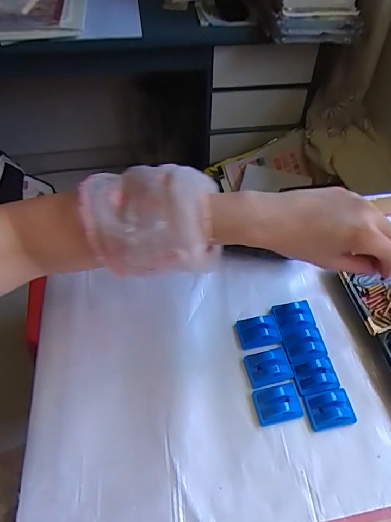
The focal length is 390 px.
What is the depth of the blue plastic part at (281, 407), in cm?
38.3
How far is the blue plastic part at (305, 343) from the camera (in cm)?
42.0
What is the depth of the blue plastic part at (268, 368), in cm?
40.3
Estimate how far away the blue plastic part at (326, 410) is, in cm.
38.3
